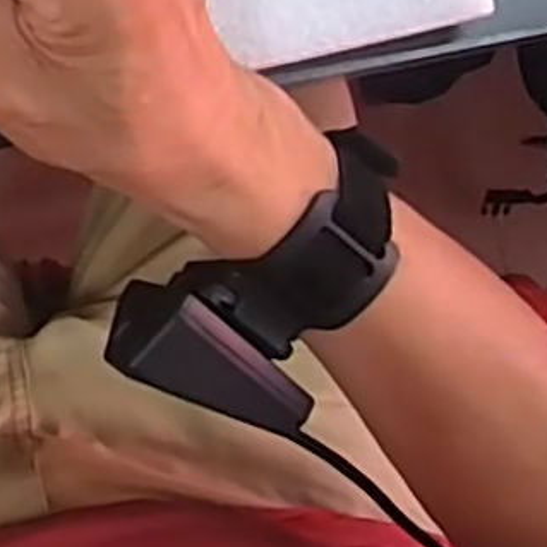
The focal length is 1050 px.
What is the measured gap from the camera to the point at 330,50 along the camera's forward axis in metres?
0.351

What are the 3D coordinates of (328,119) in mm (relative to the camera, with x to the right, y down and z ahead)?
(31, -88, 600)

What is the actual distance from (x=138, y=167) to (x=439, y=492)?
17.1 centimetres

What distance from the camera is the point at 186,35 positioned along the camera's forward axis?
0.879ft

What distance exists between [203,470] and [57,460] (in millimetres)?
73

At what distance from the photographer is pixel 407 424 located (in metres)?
0.362

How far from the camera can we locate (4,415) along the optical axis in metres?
0.468

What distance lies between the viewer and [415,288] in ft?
1.120

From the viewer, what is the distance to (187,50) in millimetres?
271

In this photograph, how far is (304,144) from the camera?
0.326 metres

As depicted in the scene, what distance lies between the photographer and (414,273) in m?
0.340

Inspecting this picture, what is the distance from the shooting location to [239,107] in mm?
307

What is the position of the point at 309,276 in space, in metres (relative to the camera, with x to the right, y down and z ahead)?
(0.011, 0.001, 0.329)

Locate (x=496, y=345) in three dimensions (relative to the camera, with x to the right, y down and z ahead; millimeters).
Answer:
(72, 23, 355)
